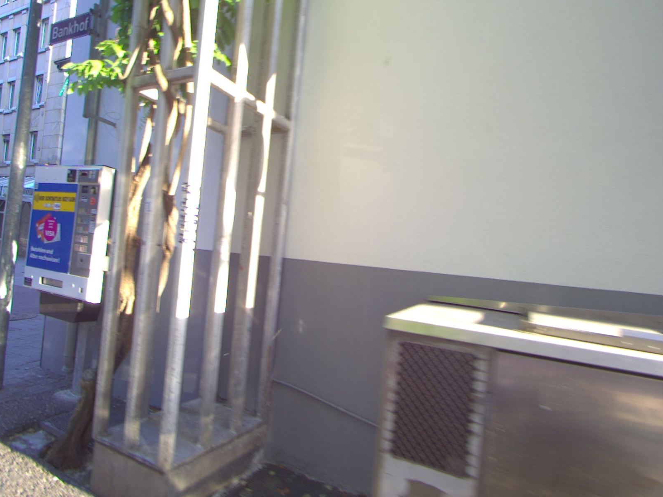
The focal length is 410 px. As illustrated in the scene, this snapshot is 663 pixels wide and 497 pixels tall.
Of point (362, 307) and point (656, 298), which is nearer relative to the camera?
point (656, 298)

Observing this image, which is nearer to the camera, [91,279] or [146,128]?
[146,128]

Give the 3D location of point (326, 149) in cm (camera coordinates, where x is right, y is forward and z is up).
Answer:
(-4, 278, 64)

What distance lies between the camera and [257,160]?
101 inches

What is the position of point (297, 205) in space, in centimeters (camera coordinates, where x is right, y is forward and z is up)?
(-24, 285, 29)

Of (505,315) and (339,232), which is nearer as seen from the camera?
(505,315)

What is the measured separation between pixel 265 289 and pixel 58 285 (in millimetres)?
1764

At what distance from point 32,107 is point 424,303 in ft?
12.1

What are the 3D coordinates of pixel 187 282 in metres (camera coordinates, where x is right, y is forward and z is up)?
(-0.98, 2.73, -0.22)

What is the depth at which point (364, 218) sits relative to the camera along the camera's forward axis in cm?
264

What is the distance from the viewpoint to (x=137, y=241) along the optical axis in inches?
96.0

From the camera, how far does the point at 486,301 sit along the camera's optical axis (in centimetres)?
226

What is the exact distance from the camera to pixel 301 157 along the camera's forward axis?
114 inches

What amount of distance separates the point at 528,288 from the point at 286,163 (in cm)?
165

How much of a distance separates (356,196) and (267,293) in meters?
0.92

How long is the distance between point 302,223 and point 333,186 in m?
0.33

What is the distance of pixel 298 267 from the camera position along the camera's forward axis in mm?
2791

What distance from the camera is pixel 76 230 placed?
313 centimetres

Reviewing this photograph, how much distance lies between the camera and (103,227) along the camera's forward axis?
3.11 meters

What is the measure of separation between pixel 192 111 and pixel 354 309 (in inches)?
56.7

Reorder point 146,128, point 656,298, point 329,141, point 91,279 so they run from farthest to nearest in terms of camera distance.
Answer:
point 91,279 > point 329,141 > point 146,128 > point 656,298

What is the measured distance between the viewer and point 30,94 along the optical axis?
3484 mm

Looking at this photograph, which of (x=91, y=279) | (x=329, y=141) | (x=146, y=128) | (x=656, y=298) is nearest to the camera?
(x=656, y=298)
